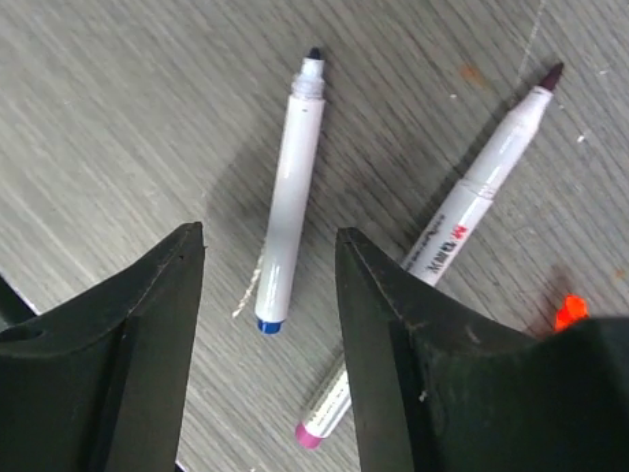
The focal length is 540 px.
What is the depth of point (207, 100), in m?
0.150
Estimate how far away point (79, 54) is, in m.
0.154
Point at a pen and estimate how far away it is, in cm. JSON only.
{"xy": [305, 99], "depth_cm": 13.8}
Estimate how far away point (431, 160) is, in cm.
14.2
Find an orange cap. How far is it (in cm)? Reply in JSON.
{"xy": [573, 303], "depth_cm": 13.6}
